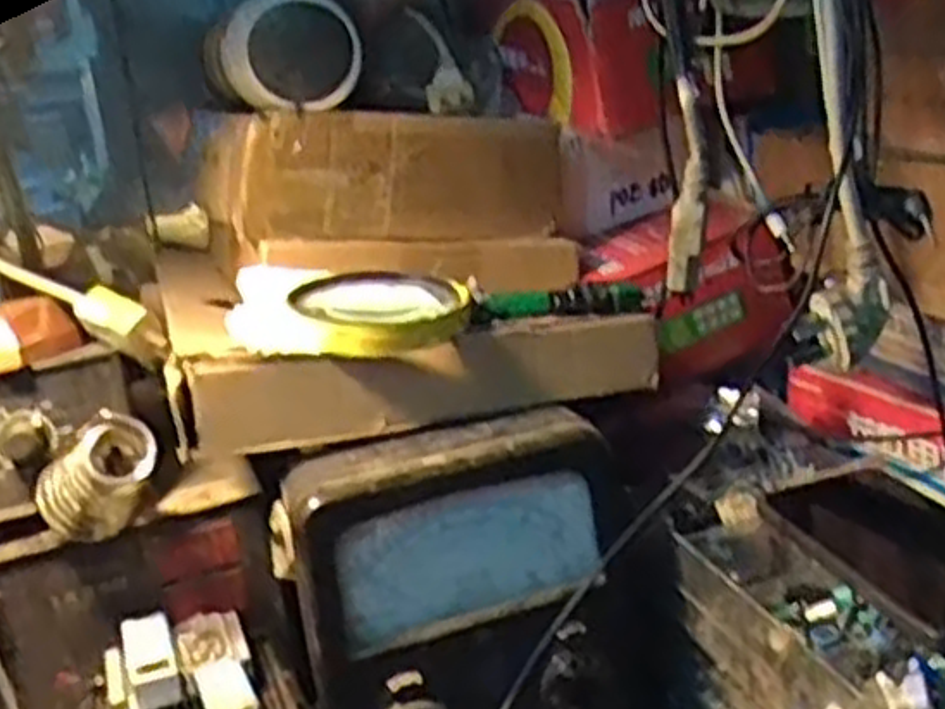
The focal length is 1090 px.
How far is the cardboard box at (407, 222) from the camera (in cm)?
61.2
